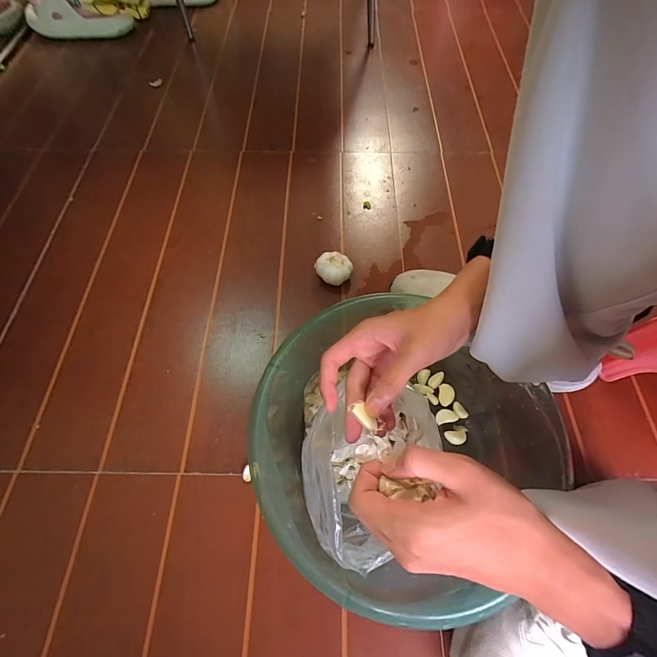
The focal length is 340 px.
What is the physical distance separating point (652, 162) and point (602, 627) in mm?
241

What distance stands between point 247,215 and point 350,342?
0.410m

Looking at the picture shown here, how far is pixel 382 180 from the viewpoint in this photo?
2.157ft

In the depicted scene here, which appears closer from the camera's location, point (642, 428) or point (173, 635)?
point (173, 635)

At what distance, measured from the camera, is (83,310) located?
515 mm

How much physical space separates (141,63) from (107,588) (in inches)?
50.84

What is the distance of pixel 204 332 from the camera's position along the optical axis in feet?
1.670

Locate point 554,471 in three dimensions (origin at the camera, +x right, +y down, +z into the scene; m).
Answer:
(0.224, 0.142, 0.342)

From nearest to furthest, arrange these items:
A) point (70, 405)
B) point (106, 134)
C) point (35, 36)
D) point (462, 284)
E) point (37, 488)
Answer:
point (462, 284) < point (37, 488) < point (70, 405) < point (106, 134) < point (35, 36)

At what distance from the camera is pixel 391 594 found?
278 millimetres

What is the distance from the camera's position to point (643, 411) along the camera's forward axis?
460mm

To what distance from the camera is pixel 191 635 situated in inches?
13.98

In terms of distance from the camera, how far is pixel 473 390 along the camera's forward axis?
0.445 metres

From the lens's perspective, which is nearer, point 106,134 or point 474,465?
point 474,465

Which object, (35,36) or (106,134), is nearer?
(106,134)

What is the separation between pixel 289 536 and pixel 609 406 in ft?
1.491

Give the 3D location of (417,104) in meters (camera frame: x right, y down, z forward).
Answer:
(0.203, -0.510, 0.785)

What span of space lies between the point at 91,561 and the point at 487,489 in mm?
423

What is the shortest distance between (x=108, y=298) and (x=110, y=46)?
0.866m

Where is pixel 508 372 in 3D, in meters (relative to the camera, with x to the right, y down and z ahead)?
(0.173, 0.043, 0.331)

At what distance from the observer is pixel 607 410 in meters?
0.466

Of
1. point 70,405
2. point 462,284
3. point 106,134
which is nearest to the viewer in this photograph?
point 462,284

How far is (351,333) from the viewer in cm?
31.3
